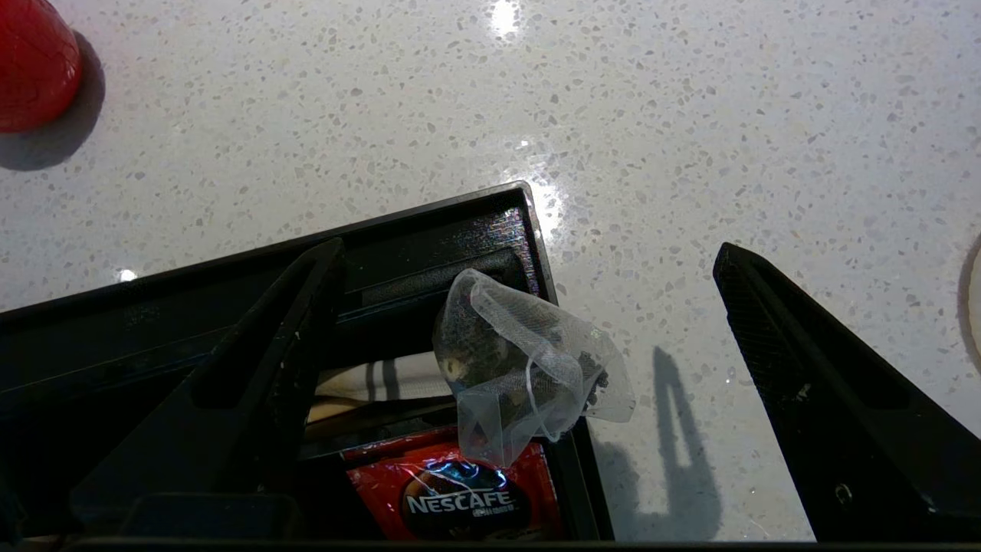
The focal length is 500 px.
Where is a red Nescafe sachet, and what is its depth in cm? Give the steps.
Position in the image: (441, 497)
Opposite edges: (354, 485), (552, 485)
Size in pixels = 552 - 354 = 198 px
Actual size: about 6.4 cm
Distance from the camera = focal length * actual size / size in pixels = 500 * 6.4 / 198 = 16.2 cm
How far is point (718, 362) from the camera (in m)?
0.22
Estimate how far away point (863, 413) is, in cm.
7.6
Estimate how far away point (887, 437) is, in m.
0.07
